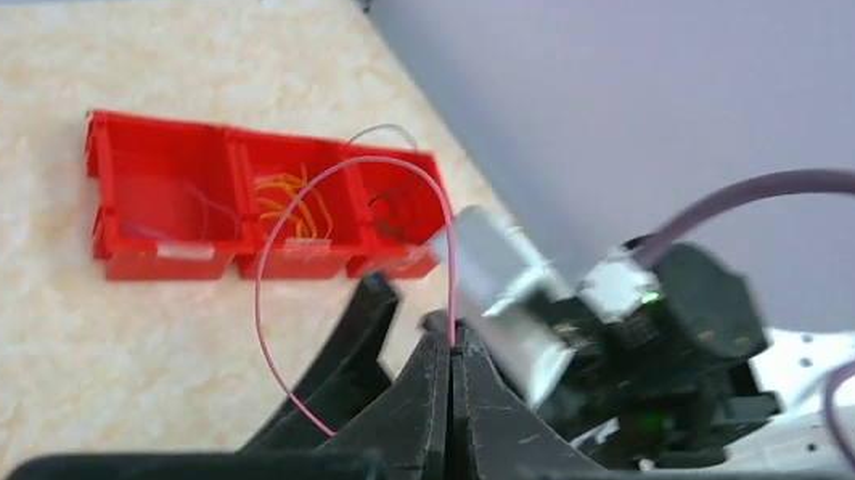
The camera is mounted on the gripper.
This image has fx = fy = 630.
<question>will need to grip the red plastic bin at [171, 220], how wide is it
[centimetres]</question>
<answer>In reality, the red plastic bin at [171, 220] is 11.5cm wide.</answer>
